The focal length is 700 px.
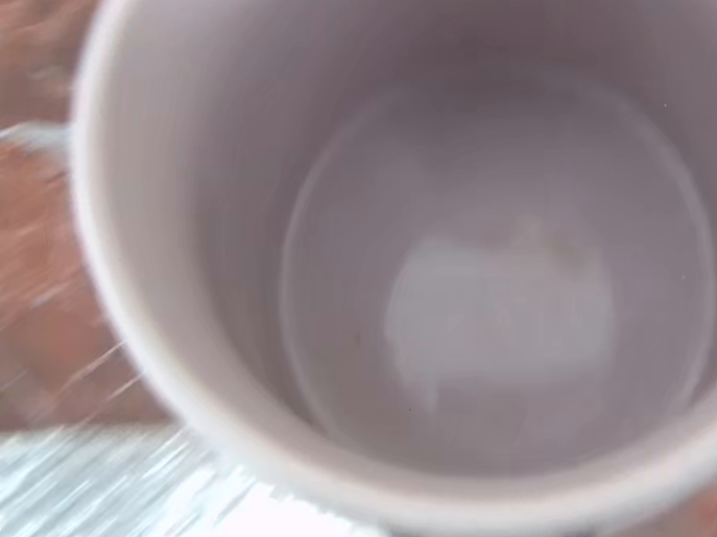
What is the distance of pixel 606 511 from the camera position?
69 millimetres

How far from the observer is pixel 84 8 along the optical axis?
0.644ft

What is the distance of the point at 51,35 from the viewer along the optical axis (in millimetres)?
198

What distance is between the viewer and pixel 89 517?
20.1 centimetres
